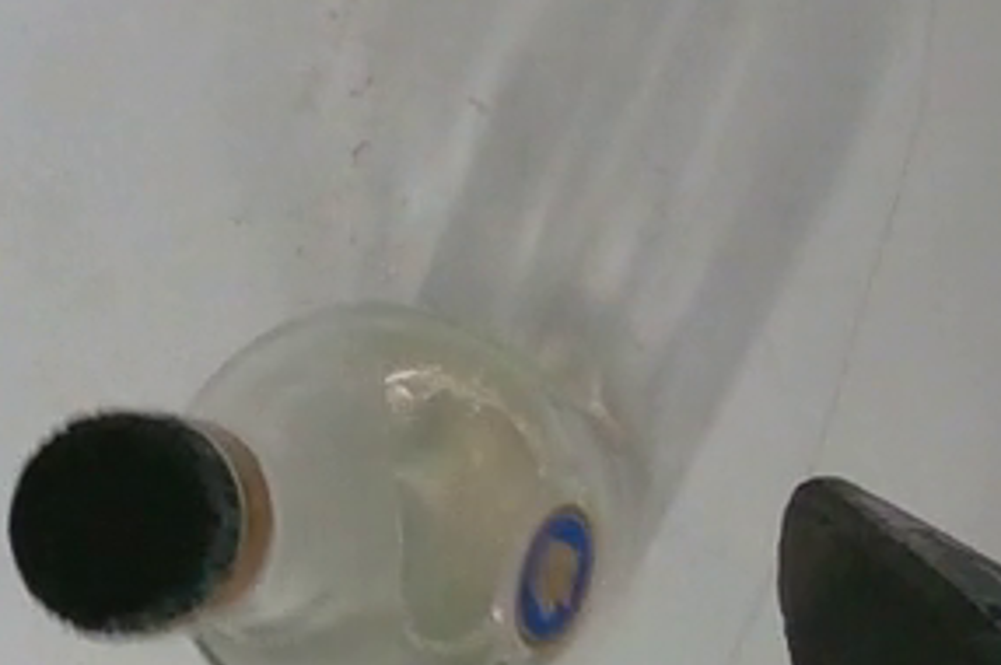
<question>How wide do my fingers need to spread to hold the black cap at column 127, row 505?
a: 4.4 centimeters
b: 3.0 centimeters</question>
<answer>b</answer>
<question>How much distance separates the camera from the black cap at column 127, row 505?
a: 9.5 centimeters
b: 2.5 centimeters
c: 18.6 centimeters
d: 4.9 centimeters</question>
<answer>c</answer>
